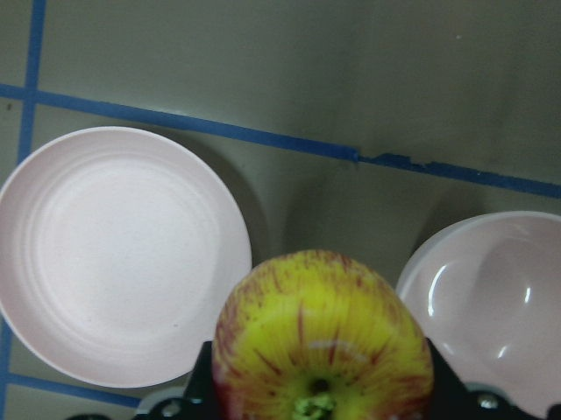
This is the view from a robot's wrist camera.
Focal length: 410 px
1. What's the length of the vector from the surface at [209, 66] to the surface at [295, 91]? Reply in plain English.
That's roughly 67 millimetres.
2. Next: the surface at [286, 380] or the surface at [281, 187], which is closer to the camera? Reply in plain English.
The surface at [286, 380] is the nearer one.
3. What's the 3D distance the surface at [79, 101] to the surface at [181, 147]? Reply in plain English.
Looks like 98 millimetres.
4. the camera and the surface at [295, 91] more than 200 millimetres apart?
yes
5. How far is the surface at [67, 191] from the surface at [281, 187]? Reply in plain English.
roughly 167 millimetres
